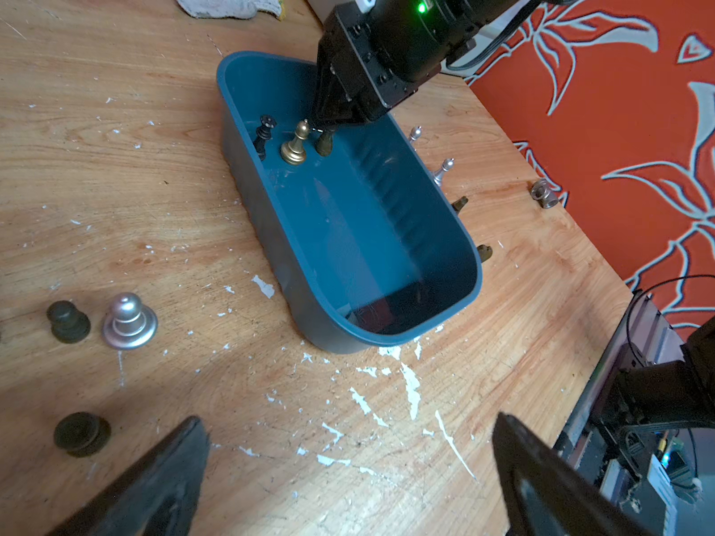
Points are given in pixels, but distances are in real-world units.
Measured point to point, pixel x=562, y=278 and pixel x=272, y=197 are 46 cm apart.
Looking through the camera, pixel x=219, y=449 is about 17 cm away.
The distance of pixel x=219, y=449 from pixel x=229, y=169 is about 20 cm.
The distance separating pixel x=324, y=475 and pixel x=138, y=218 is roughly 20 cm.
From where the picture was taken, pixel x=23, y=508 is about 12 cm away.
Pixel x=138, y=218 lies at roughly 20 cm from the camera.
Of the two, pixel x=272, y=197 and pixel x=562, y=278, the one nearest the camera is pixel x=272, y=197.
